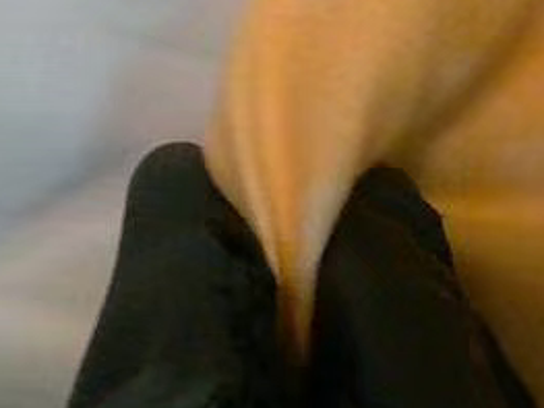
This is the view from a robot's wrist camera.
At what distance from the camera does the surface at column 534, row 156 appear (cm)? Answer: The surface at column 534, row 156 is at a depth of 8.7 cm.
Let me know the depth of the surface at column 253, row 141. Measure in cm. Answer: Relative to the camera, the surface at column 253, row 141 sits at a depth of 7.4 cm.
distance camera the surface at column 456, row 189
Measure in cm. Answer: The surface at column 456, row 189 sits 8.9 cm from the camera.
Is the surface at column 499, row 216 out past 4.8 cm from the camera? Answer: Yes
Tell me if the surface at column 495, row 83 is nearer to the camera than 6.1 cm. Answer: No
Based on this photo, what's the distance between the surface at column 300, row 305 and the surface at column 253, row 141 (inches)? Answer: Between the surface at column 300, row 305 and the surface at column 253, row 141, the distance is 0.6 in.
